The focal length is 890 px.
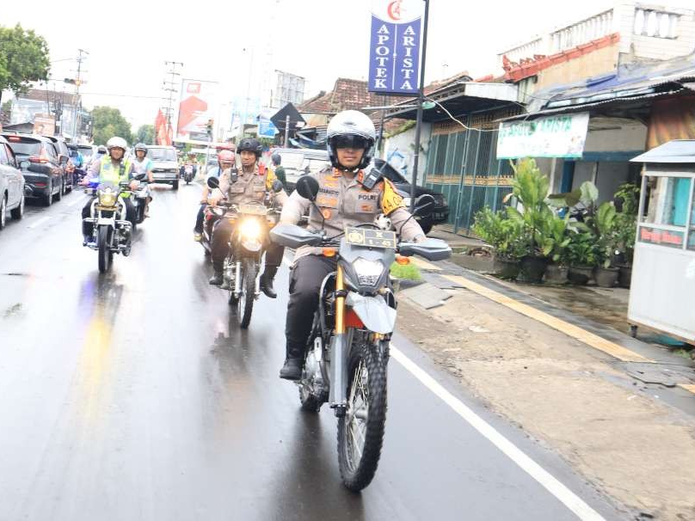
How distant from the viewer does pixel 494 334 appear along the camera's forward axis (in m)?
9.46

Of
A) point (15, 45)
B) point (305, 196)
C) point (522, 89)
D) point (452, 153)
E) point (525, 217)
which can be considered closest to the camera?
point (305, 196)

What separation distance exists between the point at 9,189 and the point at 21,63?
1387 inches

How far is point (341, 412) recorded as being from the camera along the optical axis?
4617 millimetres

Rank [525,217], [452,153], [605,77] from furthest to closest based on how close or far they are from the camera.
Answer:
[452,153], [605,77], [525,217]

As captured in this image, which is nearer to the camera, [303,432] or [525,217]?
[303,432]

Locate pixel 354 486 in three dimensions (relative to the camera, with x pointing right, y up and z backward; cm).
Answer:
(4, -112, -440)

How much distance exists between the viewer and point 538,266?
13.7 metres

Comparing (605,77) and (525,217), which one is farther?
(605,77)

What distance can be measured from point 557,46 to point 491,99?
1.79 metres

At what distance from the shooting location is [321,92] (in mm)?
51234

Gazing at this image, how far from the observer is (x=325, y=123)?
40.7 metres

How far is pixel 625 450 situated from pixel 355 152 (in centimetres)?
255

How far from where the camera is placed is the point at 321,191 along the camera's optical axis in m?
5.49

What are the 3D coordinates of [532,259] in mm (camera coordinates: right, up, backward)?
(2826, 19, -13675)

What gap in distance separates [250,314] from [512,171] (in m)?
13.1

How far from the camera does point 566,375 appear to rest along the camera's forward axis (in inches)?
307

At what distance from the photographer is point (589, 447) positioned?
18.8 feet

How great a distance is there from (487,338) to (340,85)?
34148 millimetres

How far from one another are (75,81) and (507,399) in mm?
77157

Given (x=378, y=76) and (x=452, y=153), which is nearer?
(x=378, y=76)

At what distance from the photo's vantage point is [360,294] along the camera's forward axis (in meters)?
4.55

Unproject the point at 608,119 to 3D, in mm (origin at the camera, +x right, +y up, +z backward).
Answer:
(4477, 2429, -15439)
